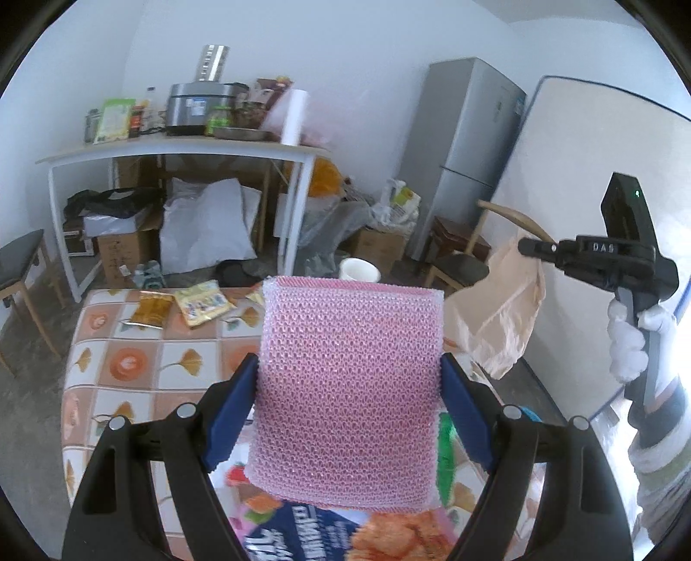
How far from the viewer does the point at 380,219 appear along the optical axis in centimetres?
148.8

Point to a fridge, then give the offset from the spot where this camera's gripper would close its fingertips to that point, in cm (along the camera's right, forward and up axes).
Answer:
[466, 156], offset (78.9, 131.8, 91.4)

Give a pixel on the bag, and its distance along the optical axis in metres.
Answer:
(497, 319), 0.220 metres

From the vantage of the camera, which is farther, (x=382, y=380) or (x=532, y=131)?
(x=532, y=131)

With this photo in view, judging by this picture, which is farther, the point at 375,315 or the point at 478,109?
the point at 478,109

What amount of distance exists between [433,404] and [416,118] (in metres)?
2.202

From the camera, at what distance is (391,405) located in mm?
96

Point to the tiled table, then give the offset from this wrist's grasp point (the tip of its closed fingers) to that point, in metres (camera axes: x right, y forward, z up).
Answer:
(130, 362), offset (-0.306, 0.144, -0.068)

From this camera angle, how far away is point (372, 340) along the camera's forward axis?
10.5 cm

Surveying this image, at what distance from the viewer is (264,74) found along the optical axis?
52.14 inches

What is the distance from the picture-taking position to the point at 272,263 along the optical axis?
56.62 inches

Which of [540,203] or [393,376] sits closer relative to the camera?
[393,376]

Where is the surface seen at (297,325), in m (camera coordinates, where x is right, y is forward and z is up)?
(-0.020, 0.107, -0.014)

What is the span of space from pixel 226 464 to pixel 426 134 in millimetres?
2057

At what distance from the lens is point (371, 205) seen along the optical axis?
1.495 meters

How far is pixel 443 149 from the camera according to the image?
4.834 feet

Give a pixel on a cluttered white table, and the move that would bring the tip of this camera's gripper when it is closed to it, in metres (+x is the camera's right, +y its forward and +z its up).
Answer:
(181, 149), offset (-0.493, 0.469, 0.457)

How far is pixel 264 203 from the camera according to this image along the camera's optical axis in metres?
1.394

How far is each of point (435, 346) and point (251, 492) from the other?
24.8 centimetres

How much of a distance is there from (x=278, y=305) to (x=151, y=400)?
287mm

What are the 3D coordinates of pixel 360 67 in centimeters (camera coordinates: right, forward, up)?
(11.1, 143.4, 164.0)
